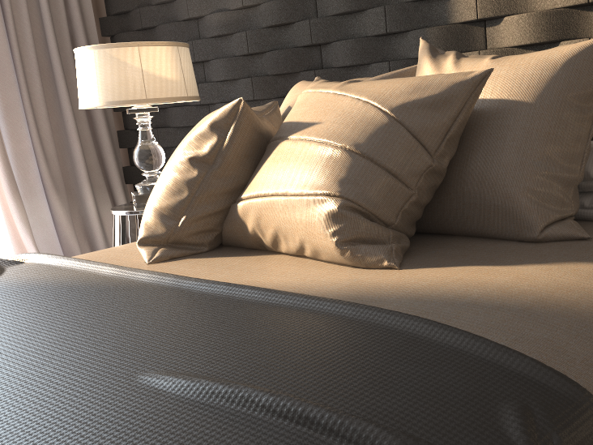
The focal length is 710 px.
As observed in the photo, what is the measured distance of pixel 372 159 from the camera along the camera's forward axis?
1532mm

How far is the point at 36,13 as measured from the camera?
3963 millimetres

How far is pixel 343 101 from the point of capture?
1.65 metres

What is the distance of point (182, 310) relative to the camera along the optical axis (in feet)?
4.15

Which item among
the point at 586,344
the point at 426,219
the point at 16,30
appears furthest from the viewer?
the point at 16,30

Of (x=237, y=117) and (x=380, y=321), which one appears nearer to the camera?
(x=380, y=321)

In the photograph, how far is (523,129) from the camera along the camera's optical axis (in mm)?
1568

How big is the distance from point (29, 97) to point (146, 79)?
126 cm

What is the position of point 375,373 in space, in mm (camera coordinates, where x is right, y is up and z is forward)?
(100, -192, 899)

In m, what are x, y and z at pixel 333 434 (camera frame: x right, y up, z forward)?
(0.04, -0.23, 0.76)

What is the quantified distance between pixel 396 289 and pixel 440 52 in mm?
962

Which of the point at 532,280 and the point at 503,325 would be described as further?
the point at 532,280

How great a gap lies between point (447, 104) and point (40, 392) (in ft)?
3.26

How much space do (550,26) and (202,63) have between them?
1.87 metres

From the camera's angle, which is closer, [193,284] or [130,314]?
[130,314]

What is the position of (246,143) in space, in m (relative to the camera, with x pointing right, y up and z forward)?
(-0.12, 0.19, 1.77)

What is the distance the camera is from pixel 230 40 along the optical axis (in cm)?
335

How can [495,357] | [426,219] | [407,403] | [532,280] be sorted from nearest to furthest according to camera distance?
[407,403]
[495,357]
[532,280]
[426,219]

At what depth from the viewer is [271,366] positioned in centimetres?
95

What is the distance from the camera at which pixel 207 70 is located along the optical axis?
139 inches

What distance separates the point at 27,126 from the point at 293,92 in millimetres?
2038

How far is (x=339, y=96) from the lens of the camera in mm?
1677

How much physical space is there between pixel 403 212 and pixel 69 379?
0.79 metres
